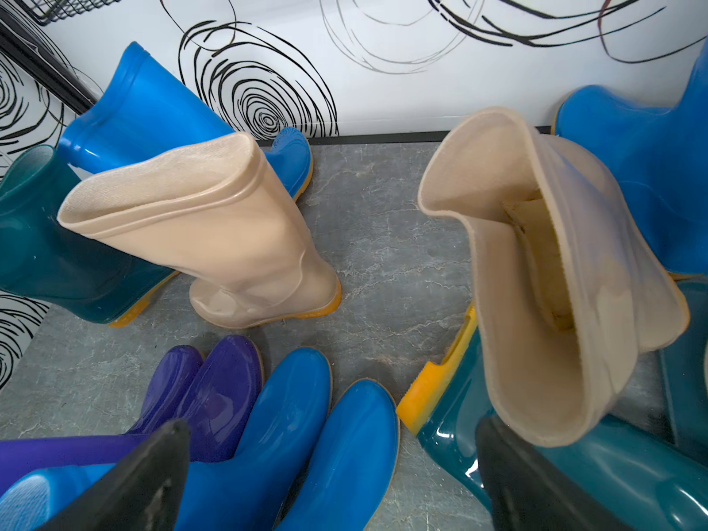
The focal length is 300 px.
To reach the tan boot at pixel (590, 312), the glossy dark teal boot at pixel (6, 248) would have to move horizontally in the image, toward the right.
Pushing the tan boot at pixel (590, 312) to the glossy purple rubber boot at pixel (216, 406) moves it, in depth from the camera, farther
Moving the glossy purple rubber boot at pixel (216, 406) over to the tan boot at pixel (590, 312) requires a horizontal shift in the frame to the right.
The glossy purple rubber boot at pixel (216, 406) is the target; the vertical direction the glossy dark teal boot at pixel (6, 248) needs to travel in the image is down.
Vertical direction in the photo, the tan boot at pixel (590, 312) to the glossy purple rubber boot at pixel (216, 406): down.
